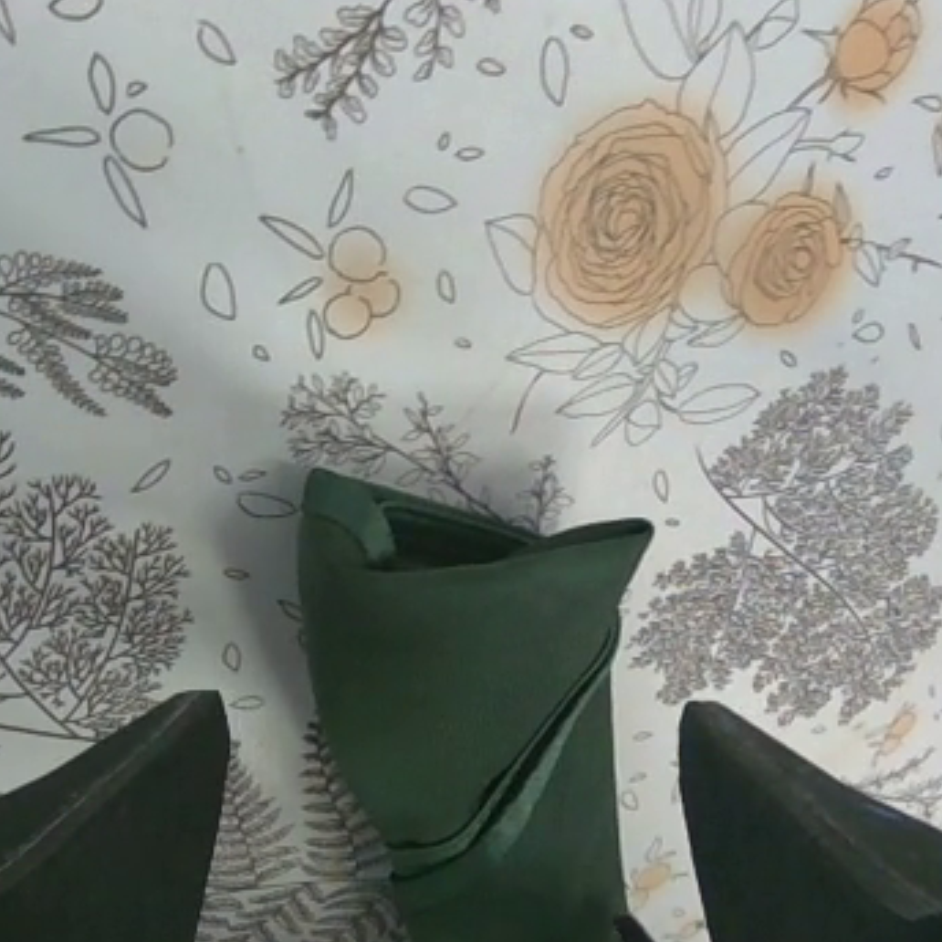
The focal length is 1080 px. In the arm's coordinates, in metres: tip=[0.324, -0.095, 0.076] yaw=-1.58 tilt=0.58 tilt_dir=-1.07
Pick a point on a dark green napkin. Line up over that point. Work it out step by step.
Dark green napkin: pixel (458, 631)
Going straight down, the gripper lands at: (348, 602)
Offset right in the image ≈ 0.016 m
Offset up in the image ≈ -0.008 m
Image right, in the arm's axes = (cos(yaw), sin(yaw)) = (cos(-1.58), sin(-1.58)) = (-0.009, -1.000)
Image up, in the arm's axes = (-sin(yaw), cos(yaw)) = (1.000, -0.009)
Move = offset right × image right + offset up × image up = 0.016 × (-0.009, -1.000) + (-0.008) × (1.000, -0.009) = (-0.008, -0.016) m
Goal = tip + move = (0.324, -0.095) + (-0.008, -0.016) = (0.316, -0.111) m
Distance to move = √((-0.008)² + (-0.016)²) = 0.018 m
Lined up before the move (within 0.02 m)? 0.018 < 0.02, so yes
